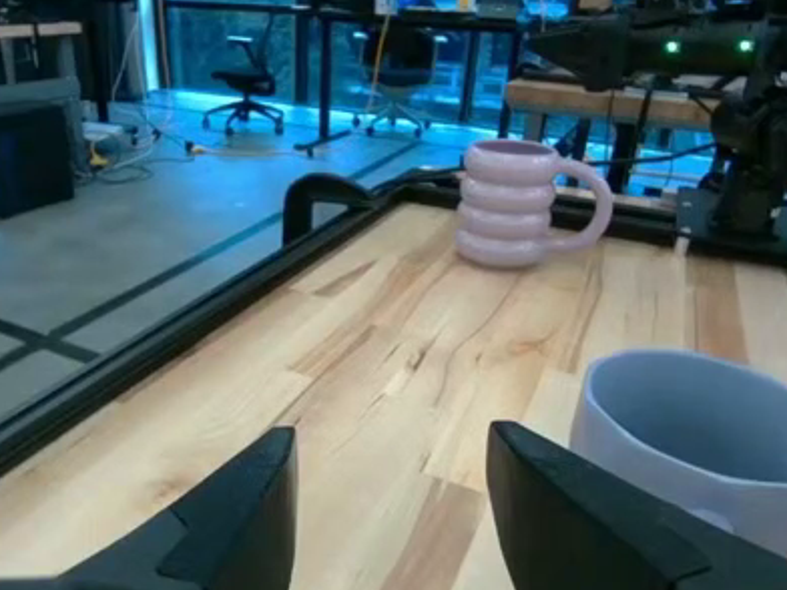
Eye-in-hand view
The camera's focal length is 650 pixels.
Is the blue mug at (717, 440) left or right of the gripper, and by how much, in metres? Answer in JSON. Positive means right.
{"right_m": 0.149}
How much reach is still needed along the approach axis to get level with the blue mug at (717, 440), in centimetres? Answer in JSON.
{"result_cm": 14.0}
